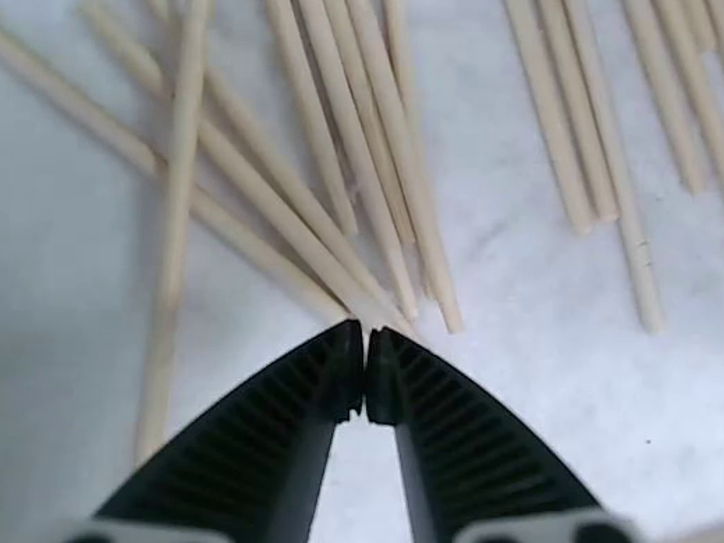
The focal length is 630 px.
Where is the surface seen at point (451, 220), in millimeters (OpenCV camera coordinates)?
(24, -14, 166)

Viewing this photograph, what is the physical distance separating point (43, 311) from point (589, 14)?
15.9 centimetres

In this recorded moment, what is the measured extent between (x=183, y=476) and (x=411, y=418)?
3.6cm

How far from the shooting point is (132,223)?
154 millimetres

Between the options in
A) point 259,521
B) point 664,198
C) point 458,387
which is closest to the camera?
point 259,521

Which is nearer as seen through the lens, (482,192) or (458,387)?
(458,387)

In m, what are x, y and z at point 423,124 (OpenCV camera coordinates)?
(0.016, -0.039, 0.164)

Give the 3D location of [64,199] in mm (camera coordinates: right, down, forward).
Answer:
(-69, -17, 152)

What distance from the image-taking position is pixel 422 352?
12.2 cm

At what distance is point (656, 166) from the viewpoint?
0.174m

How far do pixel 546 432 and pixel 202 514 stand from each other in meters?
0.113

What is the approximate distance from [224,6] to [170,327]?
0.079 meters

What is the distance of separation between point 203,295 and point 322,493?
0.058 meters

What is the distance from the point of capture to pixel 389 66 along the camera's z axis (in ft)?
0.531

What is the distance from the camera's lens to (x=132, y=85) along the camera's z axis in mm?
153

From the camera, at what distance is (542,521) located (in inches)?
3.01

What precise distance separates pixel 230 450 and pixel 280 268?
69 millimetres

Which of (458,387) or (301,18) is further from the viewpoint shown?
(301,18)

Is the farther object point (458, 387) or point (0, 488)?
point (0, 488)

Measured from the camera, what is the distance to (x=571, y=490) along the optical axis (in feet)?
0.281

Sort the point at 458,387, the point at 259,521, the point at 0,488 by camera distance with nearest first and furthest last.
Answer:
the point at 259,521
the point at 458,387
the point at 0,488

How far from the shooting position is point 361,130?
0.528 feet

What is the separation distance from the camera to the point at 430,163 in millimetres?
165
